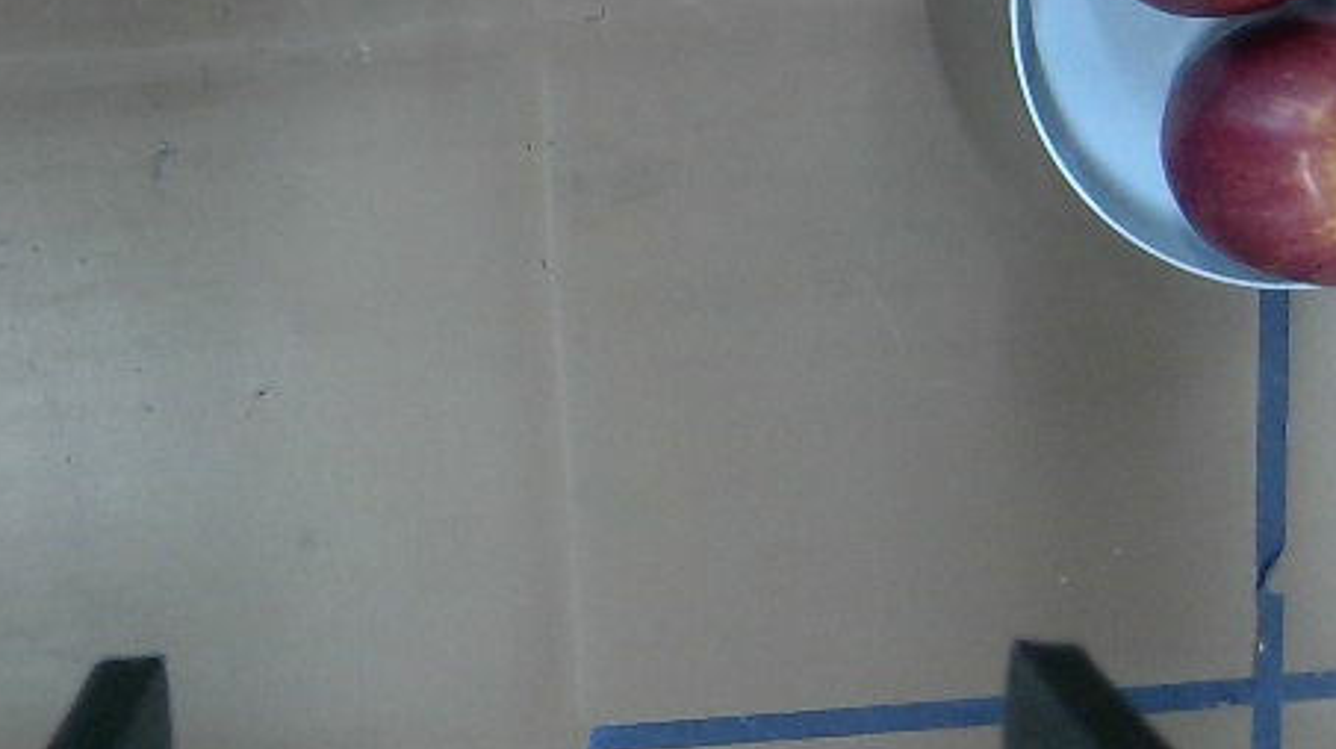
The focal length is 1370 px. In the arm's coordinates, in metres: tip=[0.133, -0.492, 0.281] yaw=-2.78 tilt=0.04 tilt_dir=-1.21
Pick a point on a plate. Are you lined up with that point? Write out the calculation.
Plate: at (1098, 57)
Going straight down, the gripper lands at: (518, 303)
Gap right in the picture ≈ 0.179 m
Gap up in the picture ≈ 0.075 m
Picture right, in the arm's axes = (cos(yaw), sin(yaw)) = (cos(-2.78), sin(-2.78)) = (-0.935, -0.354)
Picture up, in the arm's axes = (-sin(yaw), cos(yaw)) = (0.354, -0.935)
Move = gap right × picture right + gap up × picture up = 0.179 × (-0.935, -0.354) + 0.075 × (0.354, -0.935) = (-0.141, -0.133) m
New position = tip + move = (0.133, -0.492) + (-0.141, -0.133) = (-0.008, -0.625) m
Length of the move = √((-0.141)² + (-0.133)²) = 0.194 m
Lined up (within 0.02 m)? 0.194 ≥ 0.02, so no
